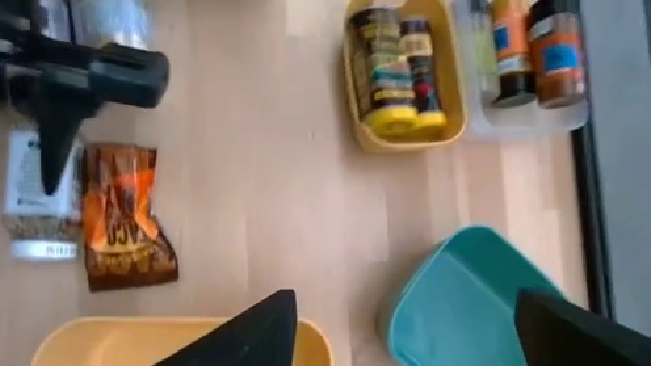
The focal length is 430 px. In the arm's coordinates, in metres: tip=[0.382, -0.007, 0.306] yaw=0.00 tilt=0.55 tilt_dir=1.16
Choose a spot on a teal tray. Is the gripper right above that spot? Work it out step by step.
Teal tray: pixel (467, 344)
Going straight down, the gripper lands at: (299, 300)
Gap right in the picture ≈ 0.179 m
Gap up in the picture ≈ -0.047 m
Picture right, in the arm's axes = (cos(yaw), sin(yaw)) = (cos(0.00), sin(0.00)) = (1.000, 0.000)
Picture up, in the arm's axes = (-sin(yaw), cos(yaw)) = (0.000, 1.000)
Move = gap right × picture right + gap up × picture up = 0.179 × (1.000, 0.000) + (-0.047) × (0.000, 1.000) = (0.179, -0.047) m
Target = tip + move = (0.382, -0.007) + (0.179, -0.047) = (0.561, -0.054) m
Distance to move = √(0.179² + (-0.047)²) = 0.185 m
Lined up (within 0.02 m)? 0.185 ≥ 0.02, so no
